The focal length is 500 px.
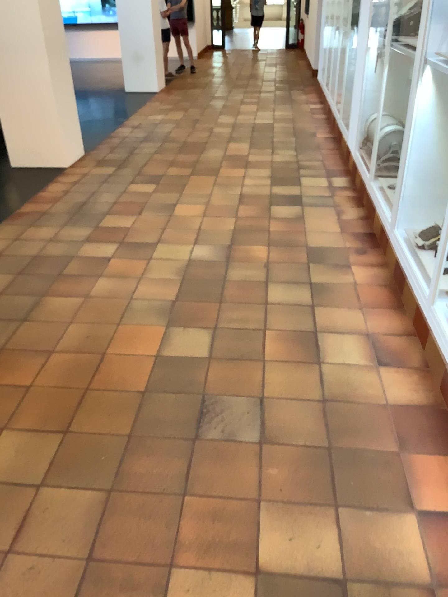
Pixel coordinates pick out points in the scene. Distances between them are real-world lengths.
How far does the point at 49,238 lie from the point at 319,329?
210 cm

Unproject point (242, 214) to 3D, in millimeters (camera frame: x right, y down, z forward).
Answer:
(152, -598, 3859)

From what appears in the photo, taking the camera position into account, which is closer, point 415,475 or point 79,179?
point 415,475

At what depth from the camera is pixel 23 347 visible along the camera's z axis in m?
2.41

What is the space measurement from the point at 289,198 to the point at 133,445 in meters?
2.79

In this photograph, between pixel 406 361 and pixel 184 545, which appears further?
pixel 406 361

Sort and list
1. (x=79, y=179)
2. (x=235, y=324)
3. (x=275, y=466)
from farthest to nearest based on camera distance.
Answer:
(x=79, y=179) → (x=235, y=324) → (x=275, y=466)

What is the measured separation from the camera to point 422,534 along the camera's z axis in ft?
5.10

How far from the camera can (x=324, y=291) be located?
2844 millimetres

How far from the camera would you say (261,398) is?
209 cm

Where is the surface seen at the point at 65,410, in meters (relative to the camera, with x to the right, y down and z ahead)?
(-0.65, 0.49, 2.05)

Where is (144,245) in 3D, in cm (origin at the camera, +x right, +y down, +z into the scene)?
(-53, -32, 340)

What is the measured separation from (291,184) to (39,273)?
7.74 feet

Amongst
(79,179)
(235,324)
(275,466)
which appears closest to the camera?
(275,466)

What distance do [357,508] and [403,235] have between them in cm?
185

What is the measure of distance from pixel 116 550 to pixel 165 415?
58 cm

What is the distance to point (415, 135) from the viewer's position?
2.83 metres

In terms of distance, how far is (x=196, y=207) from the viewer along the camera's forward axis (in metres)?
4.00

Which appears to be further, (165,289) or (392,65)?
(392,65)

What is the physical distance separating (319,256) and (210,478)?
185 centimetres

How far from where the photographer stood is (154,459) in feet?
5.95

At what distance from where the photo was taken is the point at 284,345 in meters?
2.40

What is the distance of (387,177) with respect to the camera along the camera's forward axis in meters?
3.72
